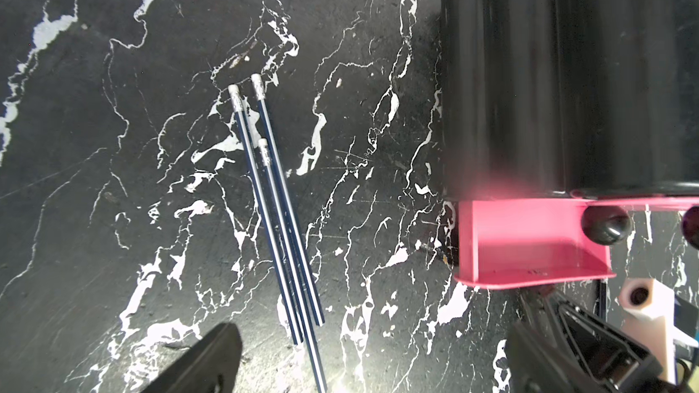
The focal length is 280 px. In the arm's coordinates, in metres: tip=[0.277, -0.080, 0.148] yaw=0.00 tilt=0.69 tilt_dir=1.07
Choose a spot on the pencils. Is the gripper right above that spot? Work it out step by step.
Pencils: pixel (281, 217)
Where the gripper would land: (311, 271)
Error right in the picture ≈ -0.024 m
Error up in the picture ≈ 0.039 m
Picture right, in the arm's axes = (cos(yaw), sin(yaw)) = (cos(0.00), sin(0.00)) = (1.000, 0.000)
Picture up, in the arm's axes = (-sin(yaw), cos(yaw)) = (0.000, 1.000)
Move = error right × picture right + error up × picture up = -0.024 × (1.000, 0.000) + 0.039 × (0.000, 1.000) = (-0.024, 0.039) m
Goal = tip + move = (0.277, -0.080) + (-0.024, 0.039) = (0.253, -0.041) m
Length of the move = √((-0.024)² + 0.039²) = 0.046 m
Lined up (within 0.02 m)? 0.046 ≥ 0.02, so no
